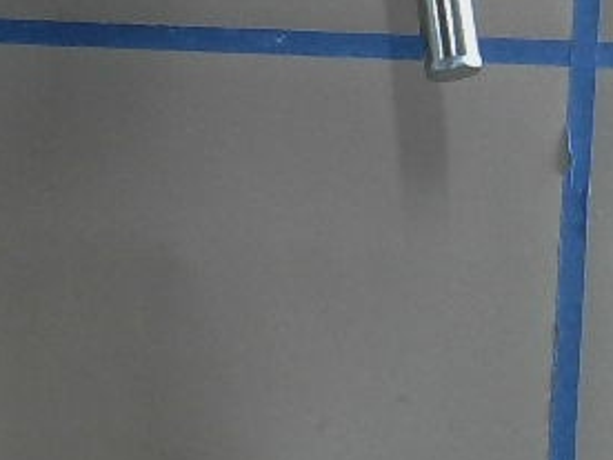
Operator: Can you tell how far the point at (272, 338) is from the camera?
A) 71.2 cm
B) 40.7 cm
Robot: B)
Operator: Can you tell how far the point at (58, 381) is from the camera?
A) 40.4 cm
B) 21.2 cm
C) 11.1 cm
D) 5.8 cm
Robot: A)
Operator: Can you tell how far the point at (605, 361) is from the camera?
A) 41.1 cm
B) 71.7 cm
Robot: A)
Operator: Can you tell how far the point at (505, 192) is from the camera?
A) 41.0 cm
B) 86.0 cm
Robot: A)
